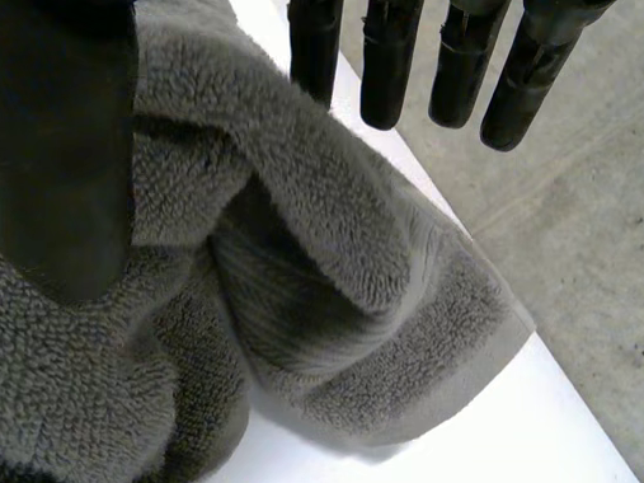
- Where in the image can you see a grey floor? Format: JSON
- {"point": [615, 209]}
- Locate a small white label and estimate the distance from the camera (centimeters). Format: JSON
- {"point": null, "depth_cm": null}
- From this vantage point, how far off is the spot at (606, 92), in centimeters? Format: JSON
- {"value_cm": 55.4}
